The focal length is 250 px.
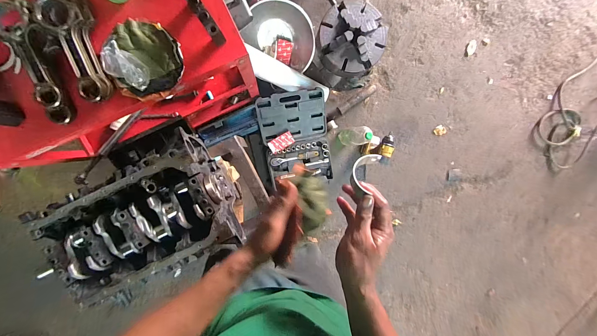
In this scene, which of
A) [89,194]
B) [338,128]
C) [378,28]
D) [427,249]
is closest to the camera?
[89,194]

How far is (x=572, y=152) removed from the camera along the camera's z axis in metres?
1.615

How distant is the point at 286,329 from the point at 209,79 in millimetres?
847

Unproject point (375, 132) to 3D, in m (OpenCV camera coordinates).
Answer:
(0.431, -0.201, 1.420)

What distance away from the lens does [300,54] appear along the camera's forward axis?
1263 mm

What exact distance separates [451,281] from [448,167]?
28.89 inches

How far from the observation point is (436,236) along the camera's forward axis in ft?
5.189

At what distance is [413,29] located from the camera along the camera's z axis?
55.31 inches

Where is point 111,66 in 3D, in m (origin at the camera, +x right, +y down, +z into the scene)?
(-0.430, -0.234, 0.585)

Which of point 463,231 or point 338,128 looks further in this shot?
point 463,231

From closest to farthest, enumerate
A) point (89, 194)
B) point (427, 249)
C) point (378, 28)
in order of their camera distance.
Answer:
1. point (89, 194)
2. point (378, 28)
3. point (427, 249)

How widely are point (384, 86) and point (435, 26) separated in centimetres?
45.0

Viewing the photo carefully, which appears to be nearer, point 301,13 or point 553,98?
point 301,13

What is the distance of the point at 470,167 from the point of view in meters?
1.537

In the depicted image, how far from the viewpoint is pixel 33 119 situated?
2.018 feet

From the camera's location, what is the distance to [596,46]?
1605mm

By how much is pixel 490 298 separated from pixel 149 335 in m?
2.042

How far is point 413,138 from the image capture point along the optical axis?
1.488 metres

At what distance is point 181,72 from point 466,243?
1.818 m

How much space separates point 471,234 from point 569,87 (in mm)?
1121

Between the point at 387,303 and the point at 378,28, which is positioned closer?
the point at 378,28

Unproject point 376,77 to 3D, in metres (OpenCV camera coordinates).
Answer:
(0.427, -0.496, 1.400)

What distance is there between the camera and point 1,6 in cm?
51.3
